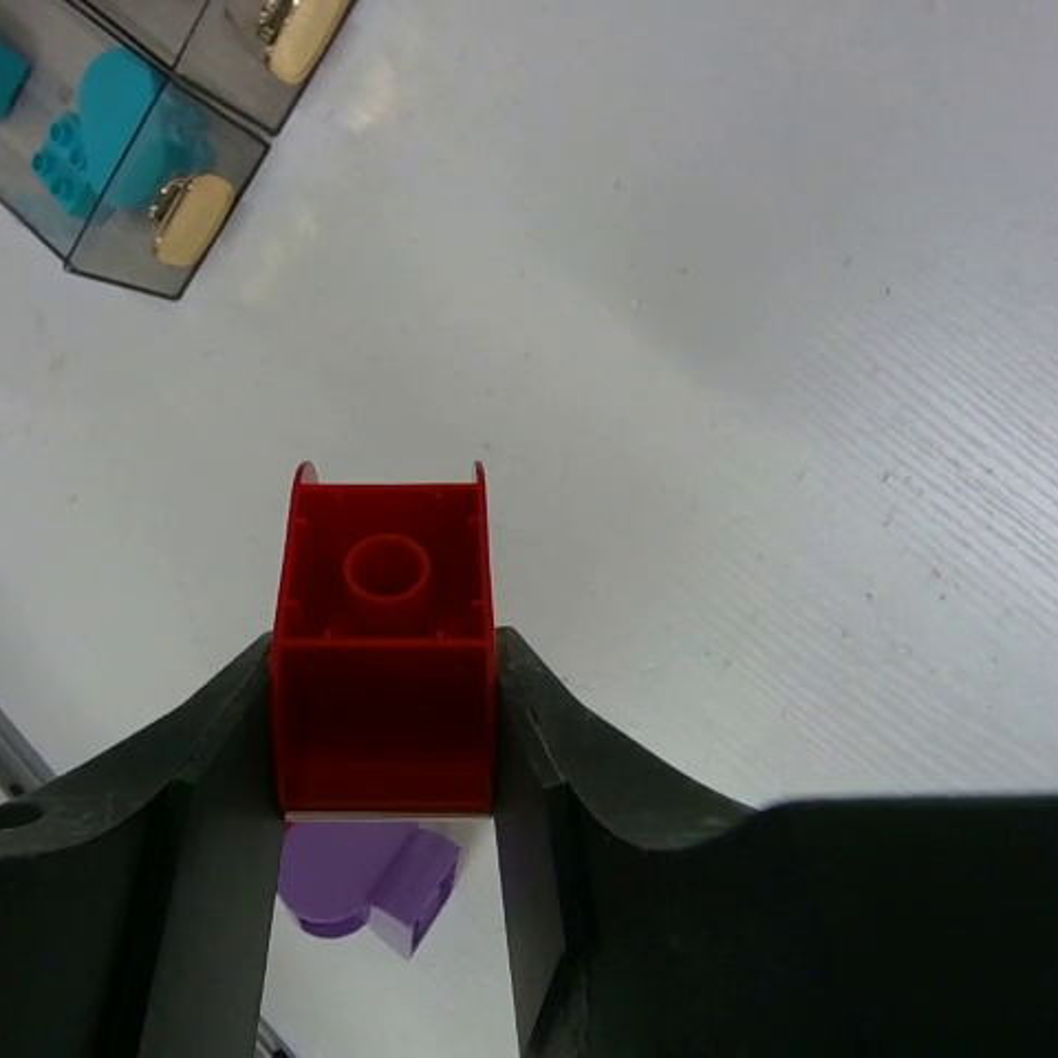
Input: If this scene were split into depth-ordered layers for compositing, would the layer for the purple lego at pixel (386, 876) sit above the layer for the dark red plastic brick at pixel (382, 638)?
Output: No
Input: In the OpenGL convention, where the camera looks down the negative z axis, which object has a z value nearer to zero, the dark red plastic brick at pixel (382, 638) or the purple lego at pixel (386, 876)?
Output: The dark red plastic brick
